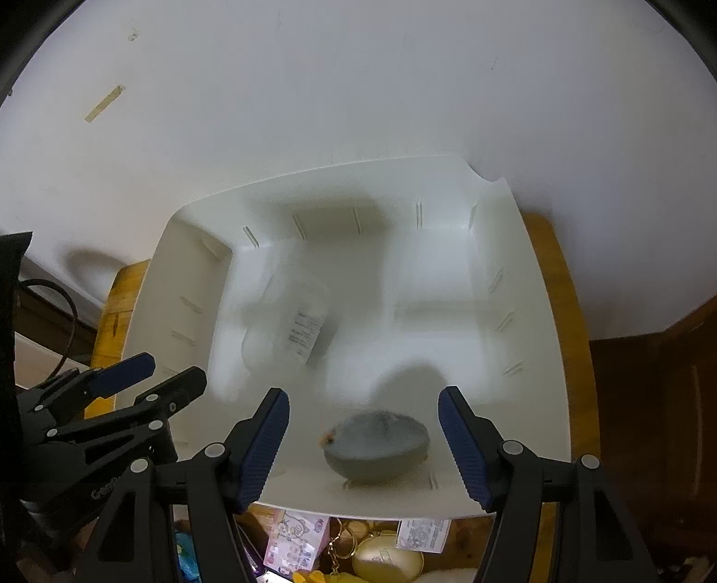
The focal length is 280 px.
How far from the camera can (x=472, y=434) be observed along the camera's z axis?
0.077m

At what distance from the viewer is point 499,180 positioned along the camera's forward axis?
22.1 centimetres

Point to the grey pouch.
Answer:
(377, 447)

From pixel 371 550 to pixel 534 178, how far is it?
14.01 inches

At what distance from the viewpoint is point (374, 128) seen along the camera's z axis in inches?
8.17

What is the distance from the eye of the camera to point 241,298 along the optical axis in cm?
28.6

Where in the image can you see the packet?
(299, 325)

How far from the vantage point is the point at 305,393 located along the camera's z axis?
0.727 feet

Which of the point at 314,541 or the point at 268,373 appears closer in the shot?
the point at 314,541

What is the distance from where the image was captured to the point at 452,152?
221mm

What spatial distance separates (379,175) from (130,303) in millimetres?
399

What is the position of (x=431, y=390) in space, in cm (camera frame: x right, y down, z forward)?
(5.7, 7.7, 20.7)

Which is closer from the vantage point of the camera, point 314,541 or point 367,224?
point 314,541

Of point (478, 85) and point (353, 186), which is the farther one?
point (353, 186)

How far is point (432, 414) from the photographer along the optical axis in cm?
19.7

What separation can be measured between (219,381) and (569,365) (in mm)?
332

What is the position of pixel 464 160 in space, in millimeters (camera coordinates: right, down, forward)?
(92, -117, 219)

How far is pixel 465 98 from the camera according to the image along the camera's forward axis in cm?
17.1

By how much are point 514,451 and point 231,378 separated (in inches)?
9.81
